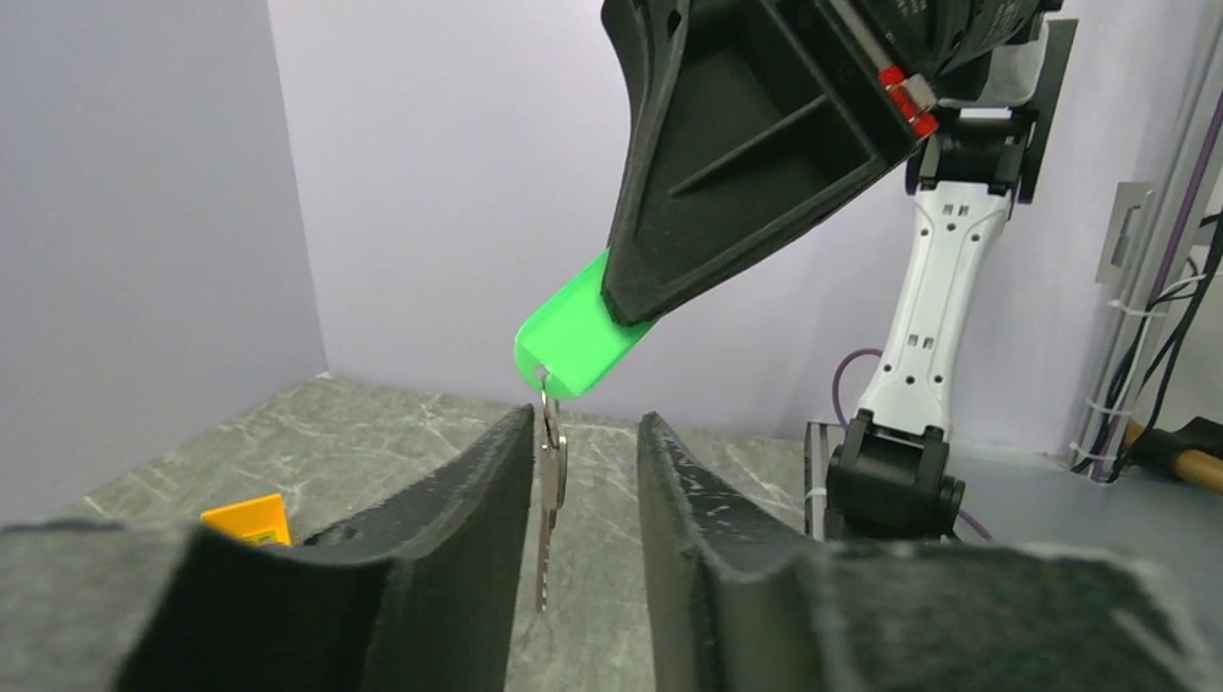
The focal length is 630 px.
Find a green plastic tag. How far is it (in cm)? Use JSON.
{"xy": [571, 342], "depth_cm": 14.5}
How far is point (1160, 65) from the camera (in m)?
0.58
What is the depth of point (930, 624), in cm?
3.2
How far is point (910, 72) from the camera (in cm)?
15.9
